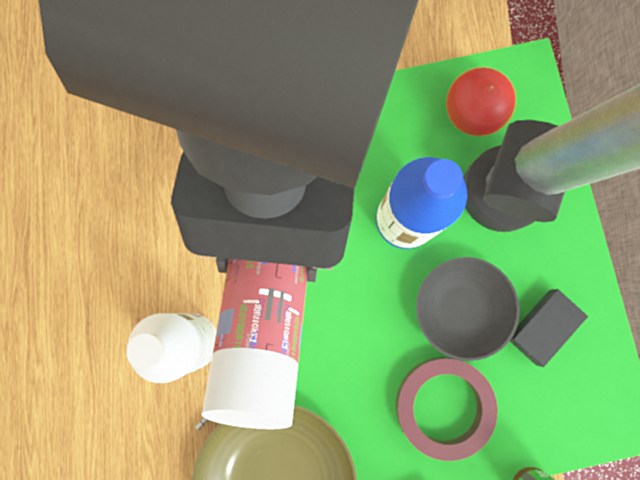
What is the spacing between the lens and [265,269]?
0.415 meters

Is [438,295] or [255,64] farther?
[438,295]

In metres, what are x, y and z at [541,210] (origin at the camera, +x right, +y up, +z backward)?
(0.217, 0.029, -0.585)

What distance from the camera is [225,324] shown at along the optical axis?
406 mm

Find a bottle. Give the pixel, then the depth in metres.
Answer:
(170, 345), 0.534 metres

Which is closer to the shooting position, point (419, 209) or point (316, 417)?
point (419, 209)

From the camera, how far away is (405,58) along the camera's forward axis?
733 millimetres

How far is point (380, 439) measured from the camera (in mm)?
676

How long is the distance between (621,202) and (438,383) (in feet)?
2.362

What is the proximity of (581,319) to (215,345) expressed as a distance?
17.59 inches

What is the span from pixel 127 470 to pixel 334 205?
1.589 ft

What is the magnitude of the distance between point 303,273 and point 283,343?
0.191ft

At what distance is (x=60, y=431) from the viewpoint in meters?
0.678

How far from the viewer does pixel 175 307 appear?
0.696m

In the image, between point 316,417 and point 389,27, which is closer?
point 389,27

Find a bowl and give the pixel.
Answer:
[467,309]

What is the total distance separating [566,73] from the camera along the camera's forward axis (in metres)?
1.385

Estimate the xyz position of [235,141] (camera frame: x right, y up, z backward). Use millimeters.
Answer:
(-32, 37, -225)

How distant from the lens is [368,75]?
188mm
